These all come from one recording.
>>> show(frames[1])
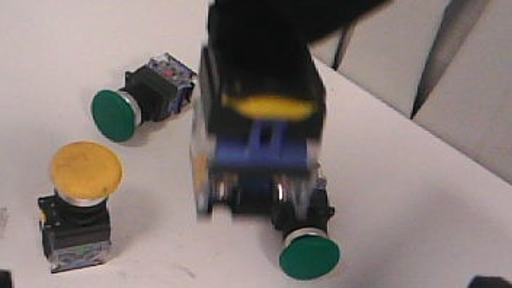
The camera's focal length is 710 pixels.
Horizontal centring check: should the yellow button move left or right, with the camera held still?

right

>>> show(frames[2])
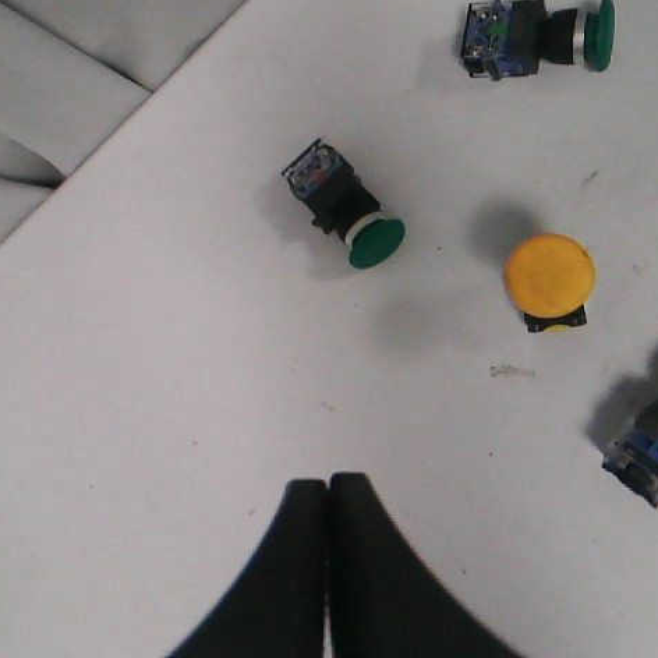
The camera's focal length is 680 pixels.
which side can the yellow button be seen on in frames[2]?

right

